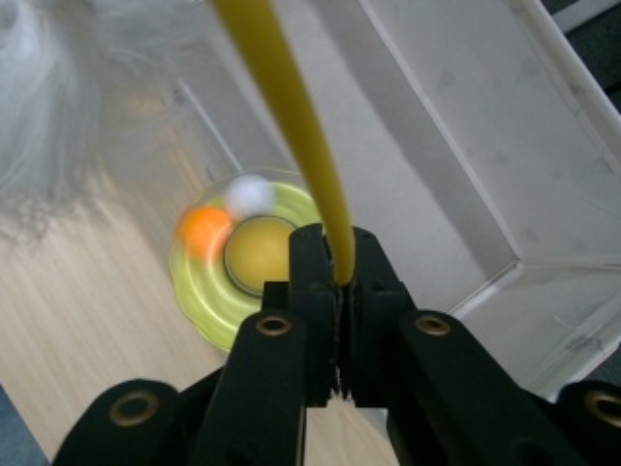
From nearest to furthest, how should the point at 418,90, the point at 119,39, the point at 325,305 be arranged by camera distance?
the point at 325,305
the point at 119,39
the point at 418,90

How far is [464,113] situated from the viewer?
47.1cm

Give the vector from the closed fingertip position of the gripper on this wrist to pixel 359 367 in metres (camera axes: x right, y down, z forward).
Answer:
(0.006, 0.020, -0.031)

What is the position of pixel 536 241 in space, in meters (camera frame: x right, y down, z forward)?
(0.247, 0.010, 0.472)

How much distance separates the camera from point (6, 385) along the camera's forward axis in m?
0.386

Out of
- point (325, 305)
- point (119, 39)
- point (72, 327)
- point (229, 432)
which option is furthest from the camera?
point (119, 39)

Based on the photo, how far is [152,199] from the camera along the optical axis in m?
0.433

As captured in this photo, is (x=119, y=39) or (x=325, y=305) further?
(x=119, y=39)

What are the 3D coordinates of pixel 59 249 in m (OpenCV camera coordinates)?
(-0.251, 0.017, 0.409)

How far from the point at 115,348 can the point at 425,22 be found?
0.467 m

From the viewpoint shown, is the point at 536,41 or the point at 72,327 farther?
the point at 72,327

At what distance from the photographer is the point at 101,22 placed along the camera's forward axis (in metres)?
0.443

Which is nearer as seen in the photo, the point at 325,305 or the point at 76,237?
the point at 325,305

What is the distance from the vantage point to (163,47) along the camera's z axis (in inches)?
17.74

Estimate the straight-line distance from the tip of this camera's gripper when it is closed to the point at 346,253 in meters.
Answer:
0.026

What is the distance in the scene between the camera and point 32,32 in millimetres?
408

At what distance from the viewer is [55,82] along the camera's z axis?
16.66 inches

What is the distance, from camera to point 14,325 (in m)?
0.393

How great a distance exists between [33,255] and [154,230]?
11.8 centimetres

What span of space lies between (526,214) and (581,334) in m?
0.173

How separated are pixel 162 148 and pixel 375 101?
246mm

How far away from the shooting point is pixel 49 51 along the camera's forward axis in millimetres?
422

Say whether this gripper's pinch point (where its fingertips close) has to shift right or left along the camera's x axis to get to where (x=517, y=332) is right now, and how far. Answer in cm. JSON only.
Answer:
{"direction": "right", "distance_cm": 17.9}

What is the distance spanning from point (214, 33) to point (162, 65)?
68mm

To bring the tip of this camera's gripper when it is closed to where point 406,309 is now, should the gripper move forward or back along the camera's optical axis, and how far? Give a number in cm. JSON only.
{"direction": "back", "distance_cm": 3.2}

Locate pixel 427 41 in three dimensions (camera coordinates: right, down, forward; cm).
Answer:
(12.8, -20.9, 46.5)

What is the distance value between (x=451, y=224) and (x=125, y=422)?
47.8 cm
